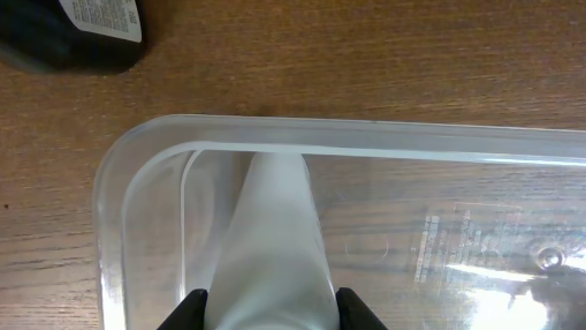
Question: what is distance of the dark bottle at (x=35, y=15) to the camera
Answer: Around 99 millimetres.

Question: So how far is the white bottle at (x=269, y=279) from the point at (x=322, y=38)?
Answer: Looks like 114 millimetres.

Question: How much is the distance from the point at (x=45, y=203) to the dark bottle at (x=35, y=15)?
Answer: That's roughly 120 millimetres.

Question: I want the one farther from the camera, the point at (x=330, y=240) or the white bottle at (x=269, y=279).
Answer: It would be the point at (x=330, y=240).

